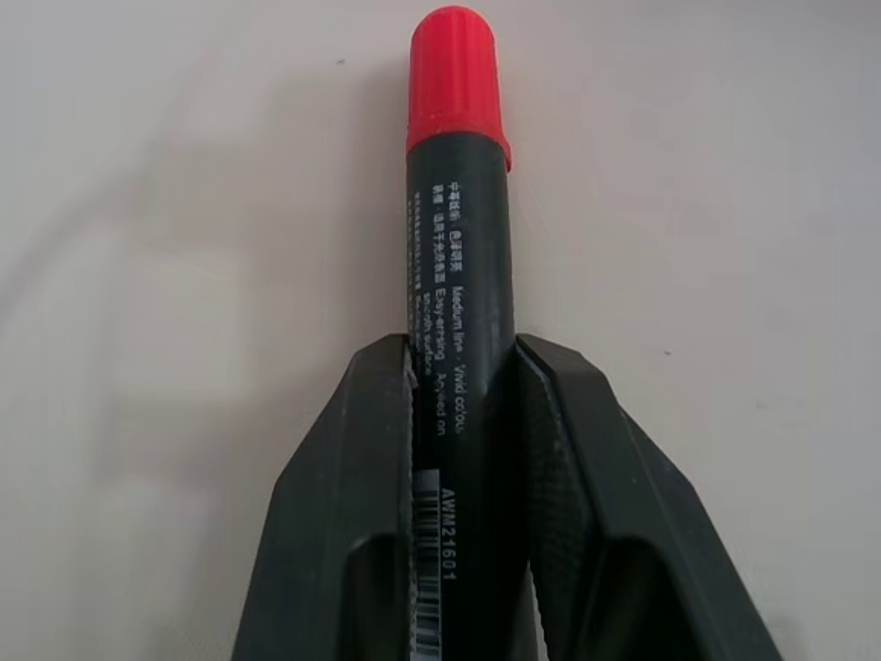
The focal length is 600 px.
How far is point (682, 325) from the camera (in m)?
0.101
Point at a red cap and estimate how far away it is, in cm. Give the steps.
Pixel: (453, 44)
Endpoints: (410, 87), (497, 87)
Apparent span = 497 - 410 = 87 px
Actual span ≈ 1.6 cm
Distance from the camera = focal length · actual span / apparent span = 600 · 1.6 / 87 = 11.0 cm
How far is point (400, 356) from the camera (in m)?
0.086
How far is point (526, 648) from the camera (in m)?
0.079
